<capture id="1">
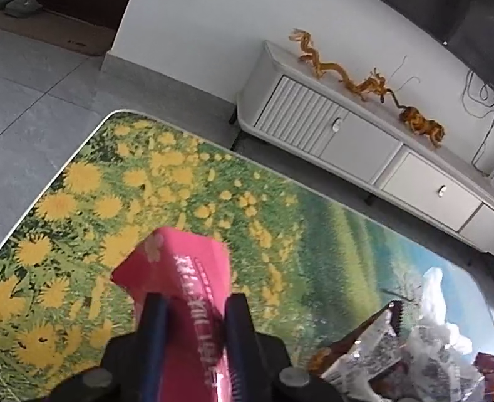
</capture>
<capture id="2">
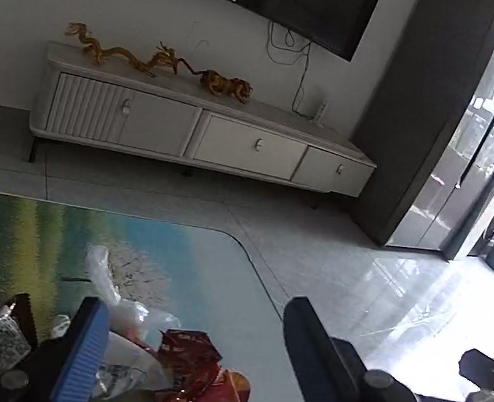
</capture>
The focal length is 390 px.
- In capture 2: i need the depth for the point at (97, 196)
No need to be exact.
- 1.3 m
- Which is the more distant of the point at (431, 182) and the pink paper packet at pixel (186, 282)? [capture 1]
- The point at (431, 182)
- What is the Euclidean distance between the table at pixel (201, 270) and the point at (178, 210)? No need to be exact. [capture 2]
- 1.1 m
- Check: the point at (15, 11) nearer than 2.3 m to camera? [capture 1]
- Yes
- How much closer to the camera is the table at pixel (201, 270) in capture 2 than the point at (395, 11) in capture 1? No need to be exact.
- 0.9 m
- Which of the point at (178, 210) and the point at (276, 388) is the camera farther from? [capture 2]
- The point at (178, 210)
